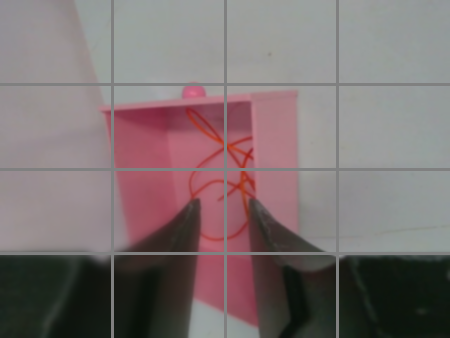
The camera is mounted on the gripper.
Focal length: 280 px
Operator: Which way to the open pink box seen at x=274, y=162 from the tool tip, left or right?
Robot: Right
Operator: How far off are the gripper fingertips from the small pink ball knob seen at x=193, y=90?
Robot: About 10.6 centimeters
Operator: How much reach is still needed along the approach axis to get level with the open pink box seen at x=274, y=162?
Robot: About 4.1 centimeters
